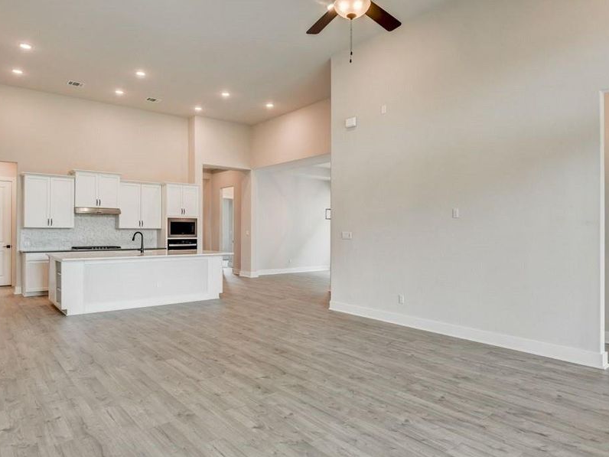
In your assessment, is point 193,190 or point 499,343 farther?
point 193,190

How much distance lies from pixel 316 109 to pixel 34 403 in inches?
283

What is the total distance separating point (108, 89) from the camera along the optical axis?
24.8 ft

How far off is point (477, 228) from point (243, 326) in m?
3.00

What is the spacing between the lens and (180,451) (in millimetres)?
2221

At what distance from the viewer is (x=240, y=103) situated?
8549 mm

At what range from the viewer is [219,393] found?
3003 mm

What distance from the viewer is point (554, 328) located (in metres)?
3.99

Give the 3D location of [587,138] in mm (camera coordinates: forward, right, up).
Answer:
(3810, 2598, 822)

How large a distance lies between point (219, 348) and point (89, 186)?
5.32 m

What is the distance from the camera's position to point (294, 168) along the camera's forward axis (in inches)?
406

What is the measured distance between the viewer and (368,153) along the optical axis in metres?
5.72

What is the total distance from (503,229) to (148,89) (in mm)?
6615

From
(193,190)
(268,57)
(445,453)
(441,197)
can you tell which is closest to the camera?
(445,453)

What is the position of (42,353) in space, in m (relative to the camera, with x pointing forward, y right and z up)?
(3.88, -2.59, -1.23)

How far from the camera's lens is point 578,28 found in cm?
387

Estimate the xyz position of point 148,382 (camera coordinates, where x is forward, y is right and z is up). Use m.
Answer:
(3.19, -1.25, -1.24)

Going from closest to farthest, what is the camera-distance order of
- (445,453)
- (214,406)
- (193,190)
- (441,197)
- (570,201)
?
1. (445,453)
2. (214,406)
3. (570,201)
4. (441,197)
5. (193,190)

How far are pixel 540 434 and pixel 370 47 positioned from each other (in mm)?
4995

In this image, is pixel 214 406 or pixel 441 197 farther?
pixel 441 197

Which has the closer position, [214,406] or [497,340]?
[214,406]

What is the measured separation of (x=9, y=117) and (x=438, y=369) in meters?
8.35

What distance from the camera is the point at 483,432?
2.51 metres
